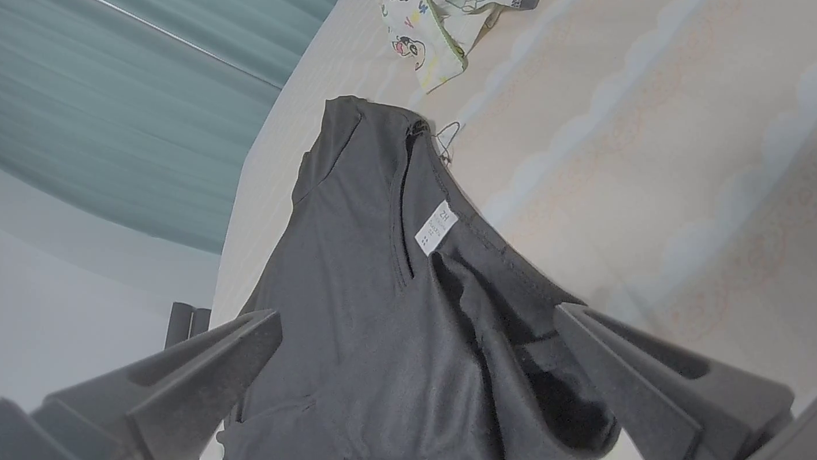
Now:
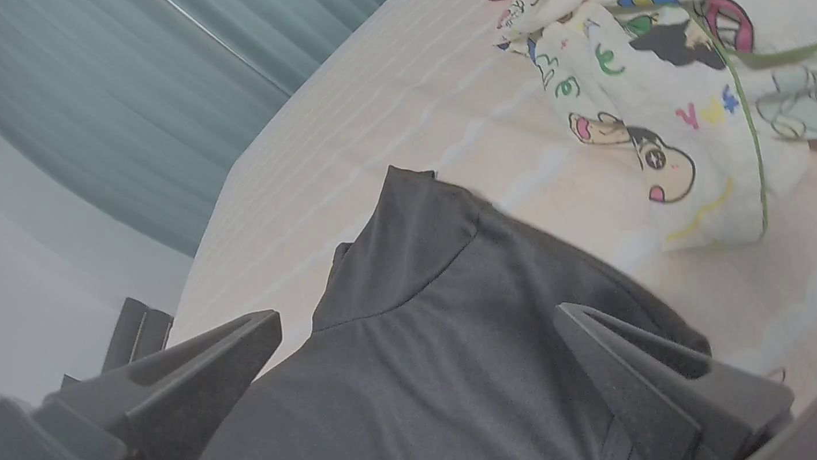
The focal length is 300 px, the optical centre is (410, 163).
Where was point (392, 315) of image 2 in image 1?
[329, 177]
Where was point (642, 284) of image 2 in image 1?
[414, 111]
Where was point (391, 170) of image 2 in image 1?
[327, 101]
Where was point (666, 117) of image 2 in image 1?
[404, 27]
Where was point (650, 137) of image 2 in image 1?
[408, 40]
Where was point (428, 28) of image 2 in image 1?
[361, 10]
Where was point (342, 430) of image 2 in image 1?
[304, 250]
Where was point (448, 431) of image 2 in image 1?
[343, 215]
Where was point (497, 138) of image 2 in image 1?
[377, 69]
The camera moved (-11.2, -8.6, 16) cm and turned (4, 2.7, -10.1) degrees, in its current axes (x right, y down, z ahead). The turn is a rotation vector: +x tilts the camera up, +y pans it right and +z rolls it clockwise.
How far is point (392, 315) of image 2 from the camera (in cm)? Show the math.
Same point in image 1: (329, 177)
Lens distortion: too large to triangulate
Depth ~ 19.7 cm
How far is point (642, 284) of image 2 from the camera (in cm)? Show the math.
Same point in image 1: (414, 111)
Lens distortion: too large to triangulate
Depth ~ 11.4 cm
